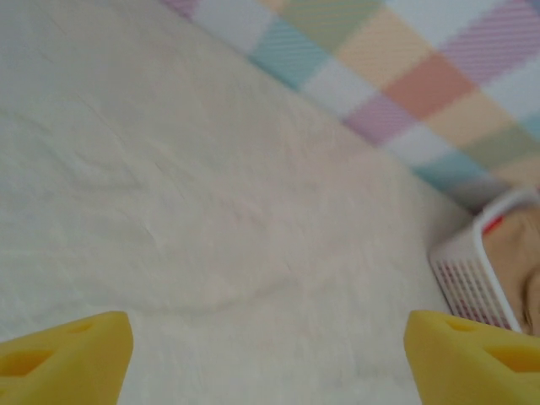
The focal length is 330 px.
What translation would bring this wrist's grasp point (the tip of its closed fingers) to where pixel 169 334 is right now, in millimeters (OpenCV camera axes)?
(-91, 87, 216)

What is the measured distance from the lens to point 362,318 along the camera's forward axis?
1.417 feet

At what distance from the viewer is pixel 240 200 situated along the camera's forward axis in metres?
0.390

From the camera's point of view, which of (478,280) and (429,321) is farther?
(478,280)

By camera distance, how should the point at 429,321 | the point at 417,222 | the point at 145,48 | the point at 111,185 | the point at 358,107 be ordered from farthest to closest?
1. the point at 417,222
2. the point at 358,107
3. the point at 145,48
4. the point at 111,185
5. the point at 429,321

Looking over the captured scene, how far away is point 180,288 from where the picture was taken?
32.6 centimetres

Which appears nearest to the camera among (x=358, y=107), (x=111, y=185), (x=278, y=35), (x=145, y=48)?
(x=111, y=185)

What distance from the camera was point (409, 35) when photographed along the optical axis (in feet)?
1.267

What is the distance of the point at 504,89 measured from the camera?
420 millimetres

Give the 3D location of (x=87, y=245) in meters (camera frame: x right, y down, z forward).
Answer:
(-0.160, 0.037, 0.296)

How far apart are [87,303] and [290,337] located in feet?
0.696

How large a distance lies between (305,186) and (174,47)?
0.787 feet

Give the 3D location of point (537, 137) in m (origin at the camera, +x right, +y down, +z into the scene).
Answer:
(0.394, -0.096, 0.474)

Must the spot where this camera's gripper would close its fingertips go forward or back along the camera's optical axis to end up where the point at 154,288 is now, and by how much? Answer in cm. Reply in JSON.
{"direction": "forward", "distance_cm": 22.1}

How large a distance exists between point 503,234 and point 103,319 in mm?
586

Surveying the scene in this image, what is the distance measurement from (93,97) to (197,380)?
299 millimetres

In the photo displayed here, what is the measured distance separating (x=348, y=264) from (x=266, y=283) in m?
0.133

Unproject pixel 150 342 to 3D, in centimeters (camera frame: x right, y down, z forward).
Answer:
(-10.4, 12.6, 29.9)

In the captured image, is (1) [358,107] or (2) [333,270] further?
(1) [358,107]

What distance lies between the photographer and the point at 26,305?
26.2 centimetres

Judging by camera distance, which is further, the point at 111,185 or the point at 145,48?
the point at 145,48

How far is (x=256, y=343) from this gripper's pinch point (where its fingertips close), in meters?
0.280

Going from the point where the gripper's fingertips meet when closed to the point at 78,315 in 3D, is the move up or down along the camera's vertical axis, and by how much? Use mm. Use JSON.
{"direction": "down", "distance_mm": 60}

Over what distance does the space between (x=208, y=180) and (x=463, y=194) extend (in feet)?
1.658

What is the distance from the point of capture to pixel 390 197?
534 millimetres

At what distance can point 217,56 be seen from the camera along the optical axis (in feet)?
1.428

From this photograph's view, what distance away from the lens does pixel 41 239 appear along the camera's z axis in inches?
11.00
